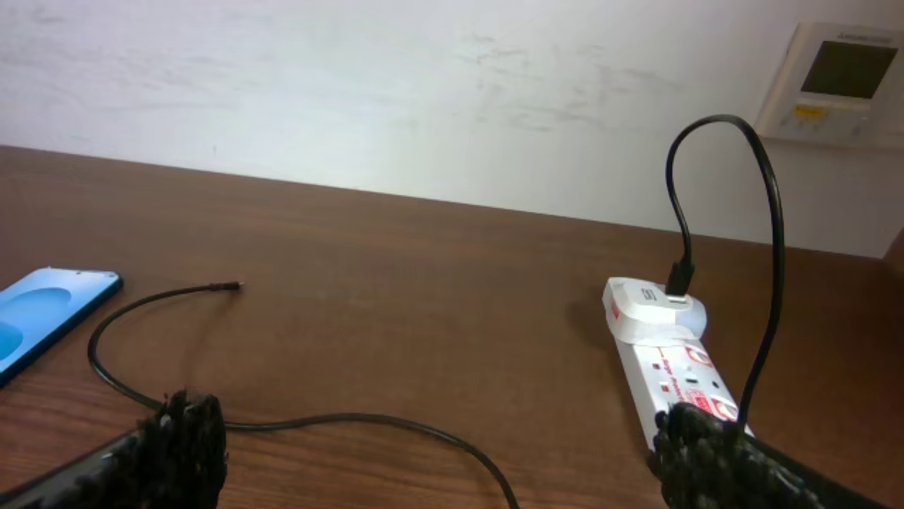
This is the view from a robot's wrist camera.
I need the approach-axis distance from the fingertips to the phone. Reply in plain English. It's 233 millimeters.
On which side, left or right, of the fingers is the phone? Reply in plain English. left
